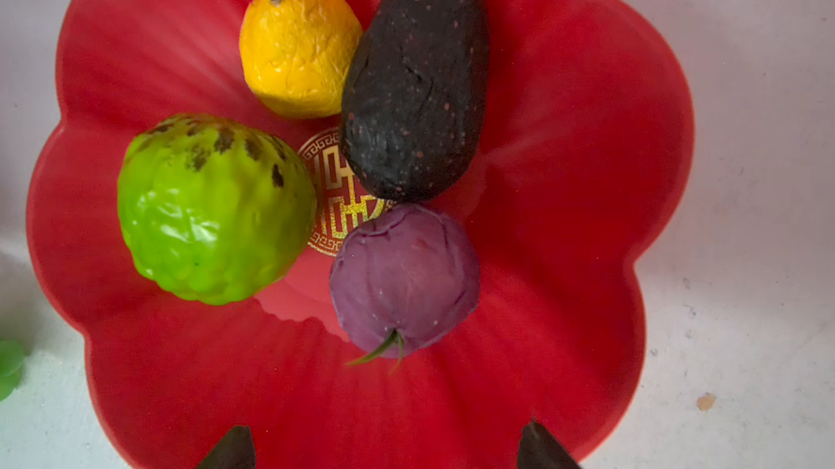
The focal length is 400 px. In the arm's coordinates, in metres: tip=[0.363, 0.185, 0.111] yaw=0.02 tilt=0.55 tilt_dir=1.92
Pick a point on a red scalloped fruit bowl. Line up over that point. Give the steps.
Red scalloped fruit bowl: pixel (579, 141)
Where the gripper would land: (421, 349)
Gap right in the picture ≈ 0.063 m
Gap up in the picture ≈ 0.080 m
Picture right, in the arm's axes = (cos(yaw), sin(yaw)) = (cos(0.02), sin(0.02)) = (1.000, 0.020)
Picture up, in the arm's axes = (-sin(yaw), cos(yaw)) = (-0.020, 1.000)
Move = gap right × picture right + gap up × picture up = 0.063 × (1.000, 0.020) + 0.080 × (-0.020, 1.000) = (0.061, 0.081) m
New position = tip + move = (0.363, 0.185) + (0.061, 0.081) = (0.424, 0.266) m
Distance to move = √(0.061² + 0.081²) = 0.101 m
Lined up before moving (within 0.02 m)? 0.101 ≥ 0.02, so no
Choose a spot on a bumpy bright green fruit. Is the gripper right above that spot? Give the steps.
Bumpy bright green fruit: pixel (213, 208)
Where the gripper would land: (421, 349)
Gap right in the picture ≈ -0.063 m
Gap up in the picture ≈ 0.055 m
Picture right, in the arm's axes = (cos(yaw), sin(yaw)) = (cos(0.02), sin(0.02)) = (1.000, 0.020)
Picture up, in the arm's axes = (-sin(yaw), cos(yaw)) = (-0.020, 1.000)
Move = gap right × picture right + gap up × picture up = -0.063 × (1.000, 0.020) + 0.055 × (-0.020, 1.000) = (-0.064, 0.054) m
New position = tip + move = (0.363, 0.185) + (-0.064, 0.054) = (0.299, 0.239) m
Distance to move = √((-0.064)² + 0.054²) = 0.084 m
Lined up (within 0.02 m)? 0.084 ≥ 0.02, so no
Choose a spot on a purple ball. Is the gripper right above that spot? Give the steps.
Purple ball: pixel (403, 277)
Where the gripper would land: (421, 349)
Gap right in the picture ≈ -0.001 m
Gap up in the picture ≈ 0.033 m
Picture right, in the arm's axes = (cos(yaw), sin(yaw)) = (cos(0.02), sin(0.02)) = (1.000, 0.020)
Picture up, in the arm's axes = (-sin(yaw), cos(yaw)) = (-0.020, 1.000)
Move = gap right × picture right + gap up × picture up = -0.001 × (1.000, 0.020) + 0.033 × (-0.020, 1.000) = (-0.002, 0.033) m
New position = tip + move = (0.363, 0.185) + (-0.002, 0.033) = (0.361, 0.218) m
Distance to move = √((-0.002)² + 0.033²) = 0.033 m
Lined up (within 0.02 m)? 0.033 ≥ 0.02, so no
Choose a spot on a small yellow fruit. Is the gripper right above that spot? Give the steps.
Small yellow fruit: pixel (297, 47)
Where the gripper would land: (421, 349)
Gap right in the picture ≈ -0.041 m
Gap up in the picture ≈ 0.112 m
Picture right, in the arm's axes = (cos(yaw), sin(yaw)) = (cos(0.02), sin(0.02)) = (1.000, 0.020)
Picture up, in the arm's axes = (-sin(yaw), cos(yaw)) = (-0.020, 1.000)
Move = gap right × picture right + gap up × picture up = -0.041 × (1.000, 0.020) + 0.112 × (-0.020, 1.000) = (-0.043, 0.111) m
New position = tip + move = (0.363, 0.185) + (-0.043, 0.111) = (0.320, 0.296) m
Distance to move = √((-0.043)² + 0.111²) = 0.119 m
Lined up (within 0.02 m)? 0.119 ≥ 0.02, so no
